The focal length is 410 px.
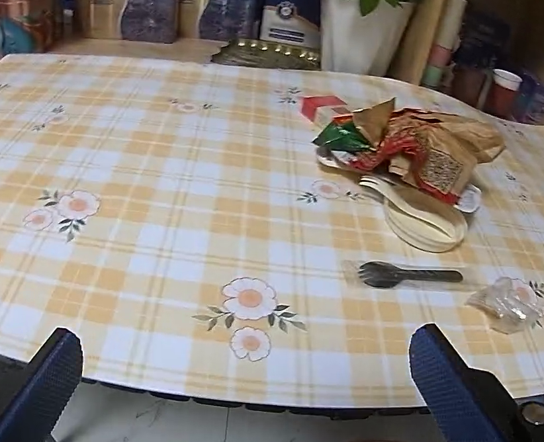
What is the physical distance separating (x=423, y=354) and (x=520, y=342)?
265 millimetres

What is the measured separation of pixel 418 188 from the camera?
0.372 metres

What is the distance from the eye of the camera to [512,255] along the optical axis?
383 millimetres

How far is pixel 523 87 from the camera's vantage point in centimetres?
80.5

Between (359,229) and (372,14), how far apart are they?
0.445 meters

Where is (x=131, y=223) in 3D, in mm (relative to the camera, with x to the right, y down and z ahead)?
(-116, 3, 323)

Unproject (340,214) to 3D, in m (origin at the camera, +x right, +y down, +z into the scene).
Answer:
(0.065, -0.006, 0.383)

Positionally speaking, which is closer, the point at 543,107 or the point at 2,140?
the point at 2,140

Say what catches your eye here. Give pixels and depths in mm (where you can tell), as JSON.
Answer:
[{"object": "worktop", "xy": [114, 170], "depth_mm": 375}, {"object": "clear sleeve", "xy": [408, 276]}]

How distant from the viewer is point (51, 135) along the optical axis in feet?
1.323

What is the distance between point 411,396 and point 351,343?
5.8 cm

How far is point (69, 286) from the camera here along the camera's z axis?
0.263 meters

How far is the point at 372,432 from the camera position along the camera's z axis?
702 mm

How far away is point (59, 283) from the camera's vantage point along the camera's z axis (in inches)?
10.33

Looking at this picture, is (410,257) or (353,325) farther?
(410,257)

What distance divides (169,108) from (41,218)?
239 mm

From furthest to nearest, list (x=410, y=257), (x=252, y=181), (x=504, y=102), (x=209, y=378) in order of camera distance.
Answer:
(x=504, y=102)
(x=252, y=181)
(x=410, y=257)
(x=209, y=378)

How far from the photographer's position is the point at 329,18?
0.665 m
